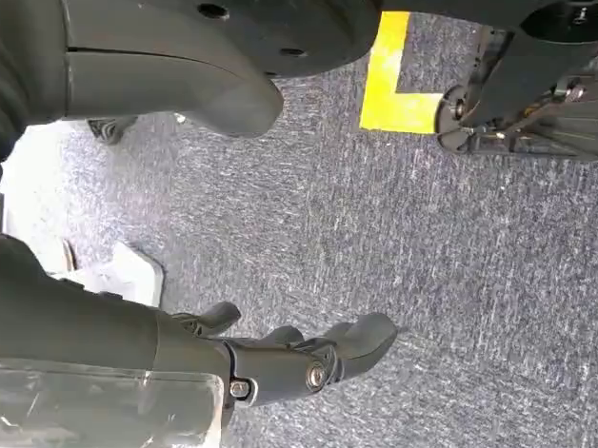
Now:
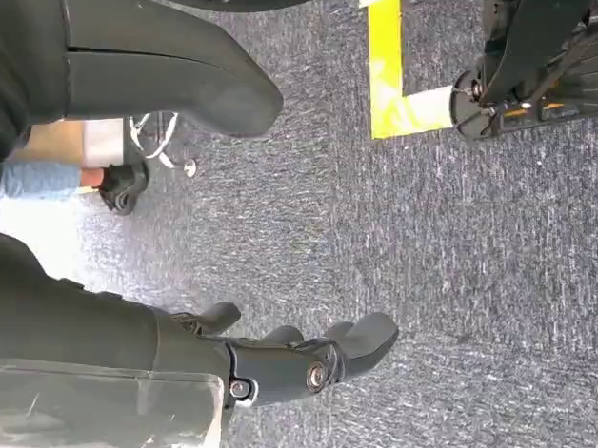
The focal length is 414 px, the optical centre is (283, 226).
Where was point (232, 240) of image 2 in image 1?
[211, 194]
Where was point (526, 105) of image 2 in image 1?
[500, 135]
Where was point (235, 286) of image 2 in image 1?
[208, 238]
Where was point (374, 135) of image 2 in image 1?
[362, 124]
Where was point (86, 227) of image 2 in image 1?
[69, 148]
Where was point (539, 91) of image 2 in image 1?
[516, 125]
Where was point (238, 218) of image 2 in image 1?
[220, 174]
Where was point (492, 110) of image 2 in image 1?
[471, 130]
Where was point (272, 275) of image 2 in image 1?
[244, 236]
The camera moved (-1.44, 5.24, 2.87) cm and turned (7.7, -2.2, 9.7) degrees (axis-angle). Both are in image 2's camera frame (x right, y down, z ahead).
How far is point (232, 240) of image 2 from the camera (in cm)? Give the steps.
In image 1: (211, 194)
Lens distortion: small
Corrected for the turn = (211, 194) rotated by (-7.7, 2.2, -9.7) degrees = (228, 261)
Shift in y = 261 − 240 = 21 px
Pixels from centre = 261 − 226 = 35 px
Depth = (focal length × move down − pixels from centre × move ahead) / shift = (414 × 5.24 − 35 × 2.87) / 21 = (2169.36 − 100.45) / 21 = 2068.91 / 21 = 98.5 cm
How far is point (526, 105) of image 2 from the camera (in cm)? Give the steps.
In image 1: (500, 135)
Lens distortion: small
Corrected for the turn = (500, 135) rotated by (-7.7, 2.2, -9.7) degrees = (501, 154)
Shift in y = 154 − 105 = 49 px
Pixels from centre = 154 − 226 = -72 px
Depth = (focal length × move down − pixels from centre × move ahead) / shift = (414 × 5.24 − (-72) × 2.87) / 49 = (2169.36 − (-206.64)) / 49 = 2376 / 49 = 48.5 cm
